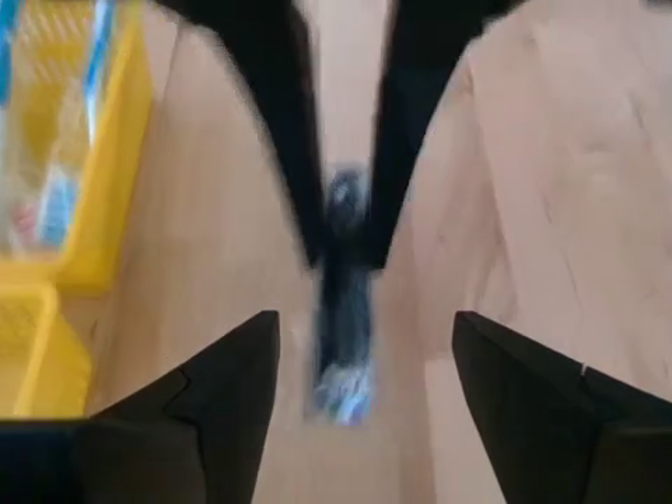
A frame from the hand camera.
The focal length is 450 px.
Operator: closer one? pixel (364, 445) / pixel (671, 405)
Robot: Between pixel (364, 445) and pixel (671, 405), the lens is nearest to pixel (671, 405).
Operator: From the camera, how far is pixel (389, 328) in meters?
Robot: The estimated depth of pixel (389, 328) from the camera is 0.206 meters.
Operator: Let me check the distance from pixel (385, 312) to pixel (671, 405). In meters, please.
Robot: Straight-line distance, pixel (385, 312) to pixel (671, 405): 0.149 meters.
